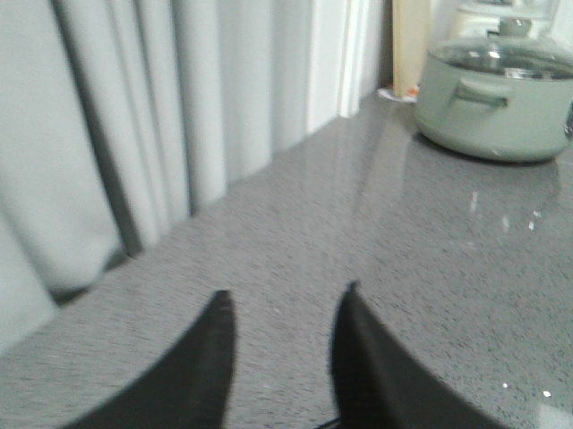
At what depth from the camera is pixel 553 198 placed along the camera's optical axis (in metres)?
0.567

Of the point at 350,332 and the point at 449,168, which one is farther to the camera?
the point at 449,168

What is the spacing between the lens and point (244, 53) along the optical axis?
57.0 cm

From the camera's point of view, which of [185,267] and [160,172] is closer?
[185,267]

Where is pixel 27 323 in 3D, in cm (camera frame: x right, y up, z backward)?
(-20.5, -10.1, -35.2)

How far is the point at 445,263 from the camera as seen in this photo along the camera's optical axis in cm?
44.4

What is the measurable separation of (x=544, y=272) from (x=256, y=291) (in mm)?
282

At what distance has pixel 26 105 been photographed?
33.5cm

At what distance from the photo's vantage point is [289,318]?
374mm

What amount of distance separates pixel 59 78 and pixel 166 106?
125 millimetres

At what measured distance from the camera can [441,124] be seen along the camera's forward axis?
688 mm

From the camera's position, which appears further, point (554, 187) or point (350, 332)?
point (554, 187)

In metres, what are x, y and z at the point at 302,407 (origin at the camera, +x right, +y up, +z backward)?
(0.010, -0.144, -0.303)

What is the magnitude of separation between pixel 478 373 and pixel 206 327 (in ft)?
1.005

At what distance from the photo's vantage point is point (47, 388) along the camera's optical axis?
0.311m

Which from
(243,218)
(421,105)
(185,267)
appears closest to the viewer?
(185,267)

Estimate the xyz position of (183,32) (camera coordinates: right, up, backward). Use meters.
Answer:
(-0.104, 0.166, -0.448)

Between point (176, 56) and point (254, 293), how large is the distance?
0.835 feet

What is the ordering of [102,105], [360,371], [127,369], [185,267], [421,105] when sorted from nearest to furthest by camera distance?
1. [360,371]
2. [127,369]
3. [102,105]
4. [185,267]
5. [421,105]

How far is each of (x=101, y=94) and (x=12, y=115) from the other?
0.236 feet

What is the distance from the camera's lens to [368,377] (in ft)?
0.252

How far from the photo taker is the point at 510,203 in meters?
0.553

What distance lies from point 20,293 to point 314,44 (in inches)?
20.97
